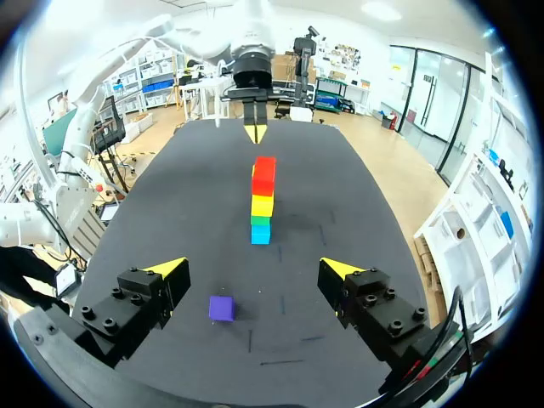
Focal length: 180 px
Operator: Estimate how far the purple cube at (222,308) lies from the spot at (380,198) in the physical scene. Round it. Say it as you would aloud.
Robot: Forty-three centimetres
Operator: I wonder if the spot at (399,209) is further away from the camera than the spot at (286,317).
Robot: Yes
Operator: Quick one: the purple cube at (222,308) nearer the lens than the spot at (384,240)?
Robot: Yes
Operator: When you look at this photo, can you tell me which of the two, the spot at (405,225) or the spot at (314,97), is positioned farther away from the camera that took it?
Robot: The spot at (314,97)
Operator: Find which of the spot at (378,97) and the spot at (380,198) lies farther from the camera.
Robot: The spot at (378,97)
